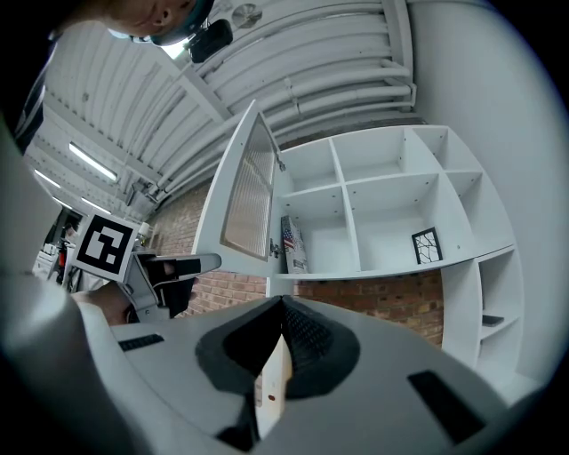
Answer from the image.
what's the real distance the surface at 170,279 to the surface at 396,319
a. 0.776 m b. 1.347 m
a
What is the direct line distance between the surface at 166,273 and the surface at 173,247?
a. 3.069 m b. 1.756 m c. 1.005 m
b
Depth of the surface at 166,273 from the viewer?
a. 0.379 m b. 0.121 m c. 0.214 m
b
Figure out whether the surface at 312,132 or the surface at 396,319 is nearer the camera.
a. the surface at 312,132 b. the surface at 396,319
b
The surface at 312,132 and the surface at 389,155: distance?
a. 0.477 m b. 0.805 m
b
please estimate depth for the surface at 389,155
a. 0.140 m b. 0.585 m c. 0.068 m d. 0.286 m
b
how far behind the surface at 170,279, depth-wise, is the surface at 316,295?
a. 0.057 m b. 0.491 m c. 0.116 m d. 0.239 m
b
